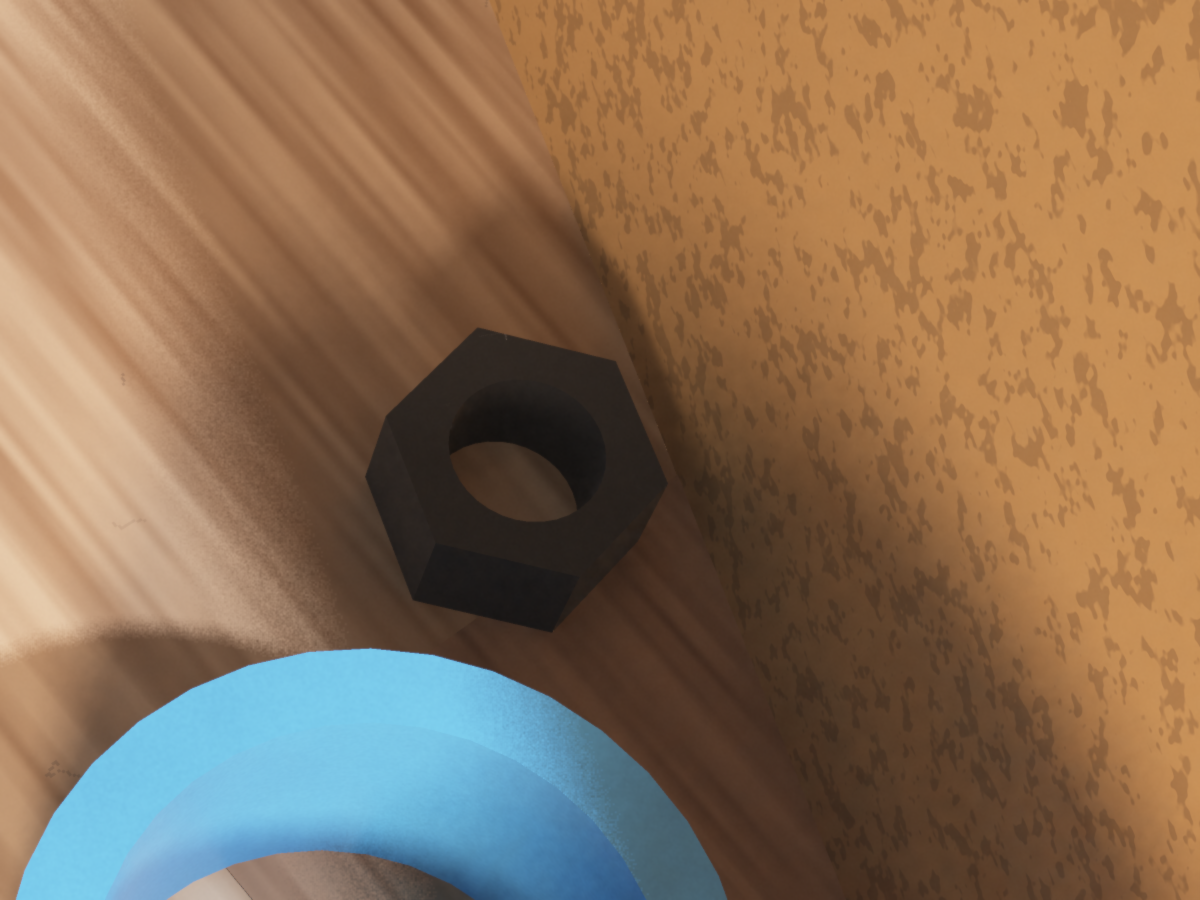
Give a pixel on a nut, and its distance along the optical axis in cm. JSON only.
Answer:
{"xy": [537, 417], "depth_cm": 49.3}

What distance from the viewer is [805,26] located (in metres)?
0.429

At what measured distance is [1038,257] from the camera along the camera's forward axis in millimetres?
382

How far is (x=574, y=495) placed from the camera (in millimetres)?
499

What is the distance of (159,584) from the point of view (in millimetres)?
477

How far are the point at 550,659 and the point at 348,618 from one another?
0.104 feet

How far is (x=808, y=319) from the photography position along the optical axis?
0.447 metres

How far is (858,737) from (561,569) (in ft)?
0.167

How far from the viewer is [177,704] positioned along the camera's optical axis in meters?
0.416

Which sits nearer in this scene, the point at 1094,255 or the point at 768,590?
the point at 1094,255

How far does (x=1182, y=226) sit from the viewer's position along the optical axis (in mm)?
350

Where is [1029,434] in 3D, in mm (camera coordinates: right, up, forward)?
(54, 2, 393)

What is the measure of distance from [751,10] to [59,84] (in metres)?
0.131

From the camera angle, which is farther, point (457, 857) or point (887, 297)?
point (457, 857)

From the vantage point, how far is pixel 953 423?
412mm

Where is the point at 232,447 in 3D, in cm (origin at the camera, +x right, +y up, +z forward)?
(-5.7, 0.0, 49.1)

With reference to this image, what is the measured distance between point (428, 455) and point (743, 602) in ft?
0.184

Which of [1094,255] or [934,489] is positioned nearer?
[1094,255]
